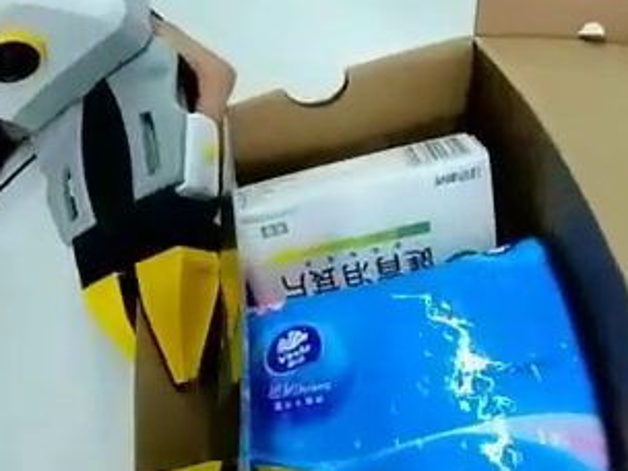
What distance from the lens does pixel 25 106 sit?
0.146m

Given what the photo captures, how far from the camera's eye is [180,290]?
14.2cm

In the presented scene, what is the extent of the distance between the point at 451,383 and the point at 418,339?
19 mm

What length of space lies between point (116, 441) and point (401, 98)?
23.3 cm

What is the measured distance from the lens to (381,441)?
0.416 ft

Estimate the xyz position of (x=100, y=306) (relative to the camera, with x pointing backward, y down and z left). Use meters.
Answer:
(-0.148, 0.026, 0.079)

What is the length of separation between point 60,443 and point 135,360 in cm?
14.9

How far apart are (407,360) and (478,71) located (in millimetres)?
127

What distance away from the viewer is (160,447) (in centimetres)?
12.5

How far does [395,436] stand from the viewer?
0.416 ft

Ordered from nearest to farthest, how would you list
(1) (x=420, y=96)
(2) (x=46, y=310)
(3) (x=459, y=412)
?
(3) (x=459, y=412) < (1) (x=420, y=96) < (2) (x=46, y=310)

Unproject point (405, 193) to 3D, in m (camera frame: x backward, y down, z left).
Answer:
(-0.167, -0.016, -0.036)

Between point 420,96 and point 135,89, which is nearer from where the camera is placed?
point 135,89

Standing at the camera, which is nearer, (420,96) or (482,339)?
(482,339)

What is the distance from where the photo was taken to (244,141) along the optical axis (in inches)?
7.72

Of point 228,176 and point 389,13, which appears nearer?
point 228,176

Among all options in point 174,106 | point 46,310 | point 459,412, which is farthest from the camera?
point 46,310

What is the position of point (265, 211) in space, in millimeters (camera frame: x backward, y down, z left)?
(-170, -9, 19)

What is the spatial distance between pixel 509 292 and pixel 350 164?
8.2 centimetres

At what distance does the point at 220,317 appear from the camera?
0.156 meters

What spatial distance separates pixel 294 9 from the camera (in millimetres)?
395

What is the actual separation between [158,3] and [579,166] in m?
0.567

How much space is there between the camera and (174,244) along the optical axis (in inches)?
5.67
